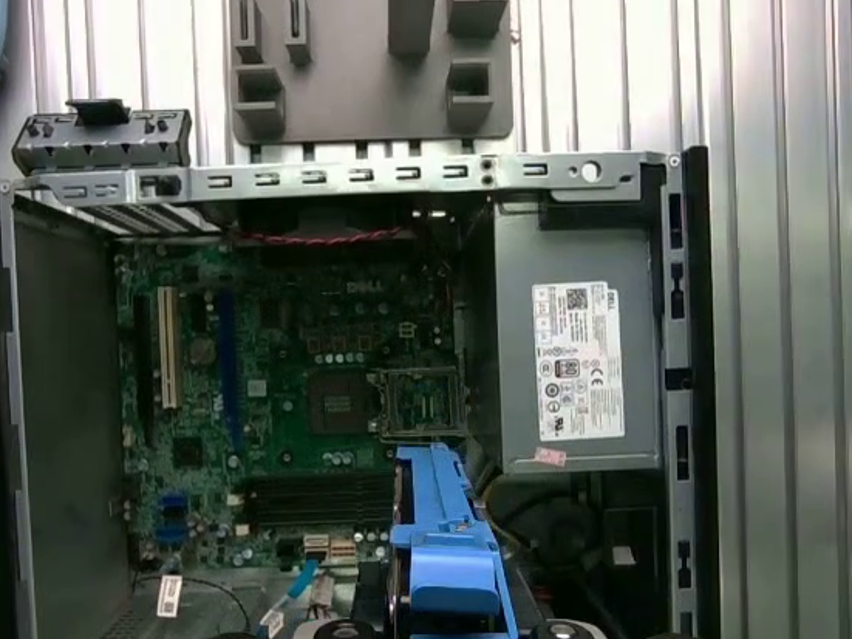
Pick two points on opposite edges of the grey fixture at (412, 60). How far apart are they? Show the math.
True span ≈ 20.5 cm
Edge pixels: (232, 60), (511, 60)
Span in the image = 511 − 232 = 279 px
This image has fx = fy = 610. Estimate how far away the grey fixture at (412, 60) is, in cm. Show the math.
Distance = focal length × true span ÷ span in the image = 610 × 20.5 ÷ 279 = 44.8 cm
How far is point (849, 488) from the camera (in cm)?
46.7
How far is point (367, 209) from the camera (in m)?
0.302
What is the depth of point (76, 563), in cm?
37.4
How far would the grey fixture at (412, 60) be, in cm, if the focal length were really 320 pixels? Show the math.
Distance = focal length × true span ÷ span in the image = 320 × 20.5 ÷ 279 = 23.5 cm
